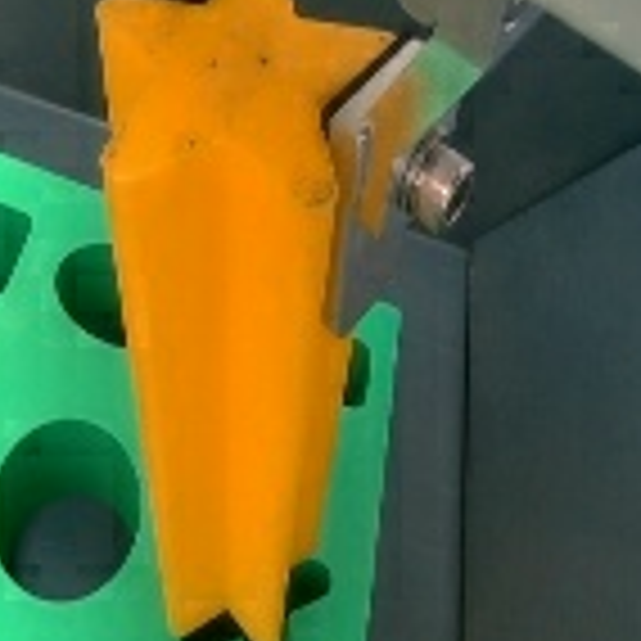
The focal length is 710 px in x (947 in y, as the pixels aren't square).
camera depth of pixel x=467, y=223 - 41.1 centimeters
spatial distance pixel x=65, y=521 to pixel x=467, y=223 - 25.1 centimeters
distance camera to pixel x=65, y=521 - 27.9 centimeters
pixel x=440, y=295 depth estimate - 39.5 centimeters
estimated depth of pixel x=24, y=340 - 26.5 centimeters
